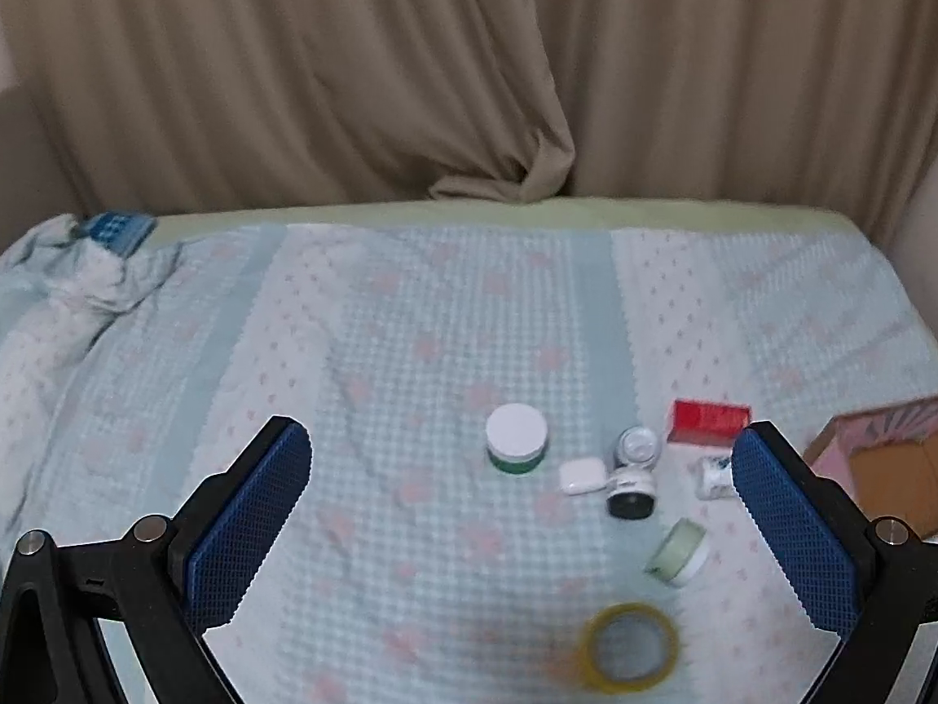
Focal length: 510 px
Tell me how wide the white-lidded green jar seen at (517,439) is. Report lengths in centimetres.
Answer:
7.0 centimetres
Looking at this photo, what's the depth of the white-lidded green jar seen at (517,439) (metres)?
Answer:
0.545 metres
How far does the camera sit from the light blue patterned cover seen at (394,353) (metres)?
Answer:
0.657 metres
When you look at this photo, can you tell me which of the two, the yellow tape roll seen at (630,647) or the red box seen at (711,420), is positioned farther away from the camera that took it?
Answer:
The red box
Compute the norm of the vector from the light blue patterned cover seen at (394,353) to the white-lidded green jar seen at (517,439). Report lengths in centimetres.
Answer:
21.7 centimetres
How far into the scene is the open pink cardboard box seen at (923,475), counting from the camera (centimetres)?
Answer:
51.6 centimetres
